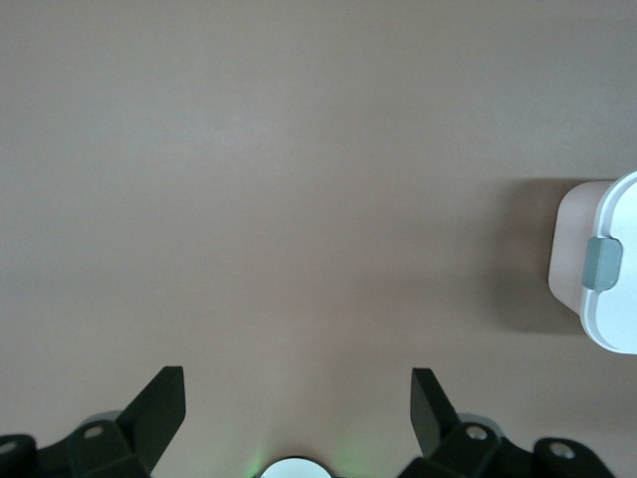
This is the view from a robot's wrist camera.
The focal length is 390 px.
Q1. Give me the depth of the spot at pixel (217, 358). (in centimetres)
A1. 67.4 cm.

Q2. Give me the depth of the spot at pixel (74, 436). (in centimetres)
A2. 10.4 cm.

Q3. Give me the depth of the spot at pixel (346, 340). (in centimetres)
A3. 66.0 cm.

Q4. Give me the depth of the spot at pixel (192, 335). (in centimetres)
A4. 66.7 cm.

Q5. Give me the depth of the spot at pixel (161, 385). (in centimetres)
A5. 13.3 cm.

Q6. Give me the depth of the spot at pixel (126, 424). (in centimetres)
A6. 11.5 cm.

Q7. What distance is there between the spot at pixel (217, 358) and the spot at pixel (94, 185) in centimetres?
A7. 35.4 cm.

